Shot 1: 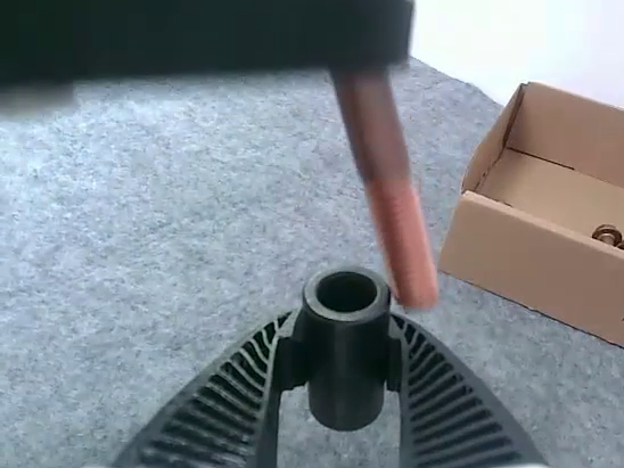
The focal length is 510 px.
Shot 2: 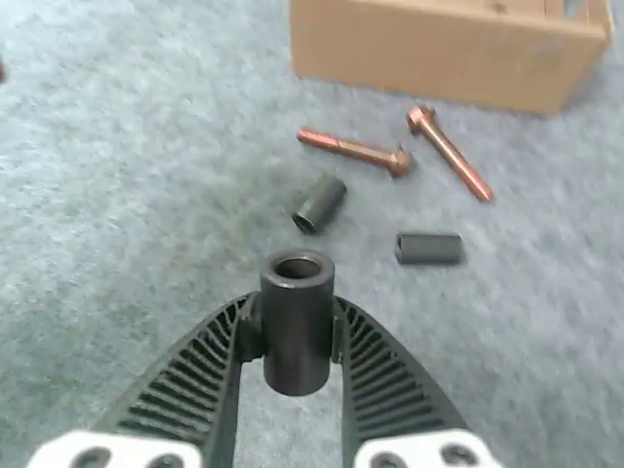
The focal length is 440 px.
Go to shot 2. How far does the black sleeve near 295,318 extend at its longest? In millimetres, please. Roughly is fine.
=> 42
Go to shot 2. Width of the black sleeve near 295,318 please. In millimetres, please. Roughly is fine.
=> 19
